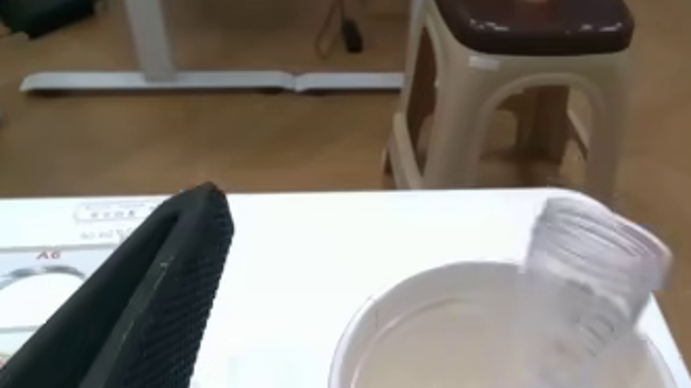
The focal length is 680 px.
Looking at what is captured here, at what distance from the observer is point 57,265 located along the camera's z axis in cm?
20.7

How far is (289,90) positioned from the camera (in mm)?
1644

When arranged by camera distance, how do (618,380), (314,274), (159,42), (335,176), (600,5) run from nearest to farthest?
(618,380) < (314,274) < (600,5) < (335,176) < (159,42)

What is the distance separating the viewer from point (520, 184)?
54.35 inches

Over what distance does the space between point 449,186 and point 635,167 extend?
0.599 meters

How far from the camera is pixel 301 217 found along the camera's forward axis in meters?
0.309

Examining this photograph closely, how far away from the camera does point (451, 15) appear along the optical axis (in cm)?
100.1

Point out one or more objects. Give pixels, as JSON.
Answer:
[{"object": "empty clear tube", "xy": [573, 336]}]

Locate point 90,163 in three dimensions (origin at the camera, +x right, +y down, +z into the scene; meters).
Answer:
(-0.502, -0.057, 1.448)

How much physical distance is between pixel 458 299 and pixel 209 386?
11.9 cm

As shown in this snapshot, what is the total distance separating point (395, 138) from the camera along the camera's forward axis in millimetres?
1282

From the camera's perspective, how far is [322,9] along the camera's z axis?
1952 millimetres

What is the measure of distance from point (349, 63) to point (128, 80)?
51.6 cm

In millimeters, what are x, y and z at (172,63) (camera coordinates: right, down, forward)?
(-375, -286, 1594)

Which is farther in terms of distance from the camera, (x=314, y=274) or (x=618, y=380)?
(x=314, y=274)

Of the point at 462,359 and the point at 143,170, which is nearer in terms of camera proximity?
the point at 462,359

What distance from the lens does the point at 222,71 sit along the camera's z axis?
1.712m

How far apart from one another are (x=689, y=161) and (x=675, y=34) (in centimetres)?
60.8
